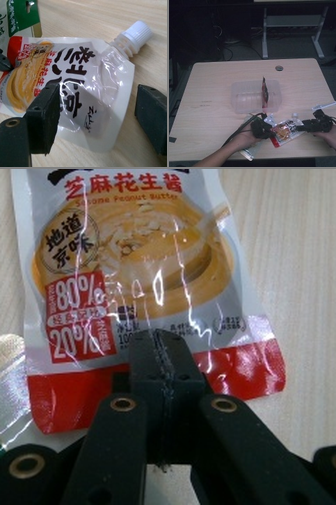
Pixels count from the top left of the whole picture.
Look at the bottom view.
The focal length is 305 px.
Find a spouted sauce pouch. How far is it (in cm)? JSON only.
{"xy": [139, 280], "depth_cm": 10.6}
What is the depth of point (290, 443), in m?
0.11
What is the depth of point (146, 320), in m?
0.10
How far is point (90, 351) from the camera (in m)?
0.10
